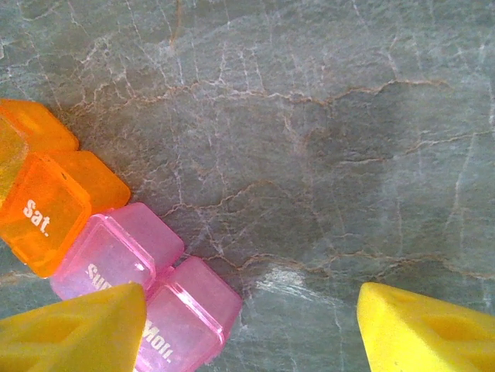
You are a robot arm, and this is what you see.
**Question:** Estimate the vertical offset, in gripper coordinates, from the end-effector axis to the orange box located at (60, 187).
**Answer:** 2.9 cm up.

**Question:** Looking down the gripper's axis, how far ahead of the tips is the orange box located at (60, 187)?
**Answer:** ~1.7 cm.

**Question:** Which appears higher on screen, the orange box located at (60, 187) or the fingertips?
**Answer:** The orange box located at (60, 187).

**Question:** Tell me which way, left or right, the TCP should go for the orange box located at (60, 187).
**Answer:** Left.

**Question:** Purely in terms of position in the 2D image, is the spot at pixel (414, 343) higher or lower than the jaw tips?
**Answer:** Lower.

